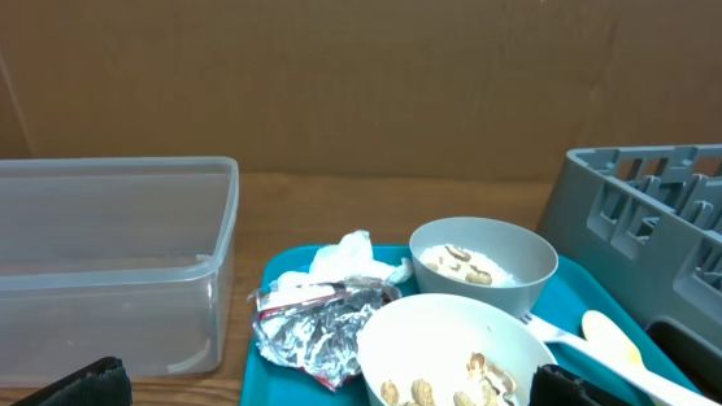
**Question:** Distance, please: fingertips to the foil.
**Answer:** Approx. 0.213 meters

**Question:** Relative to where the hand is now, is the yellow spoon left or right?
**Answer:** Right

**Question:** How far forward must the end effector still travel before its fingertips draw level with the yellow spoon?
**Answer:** Approx. 0.186 meters

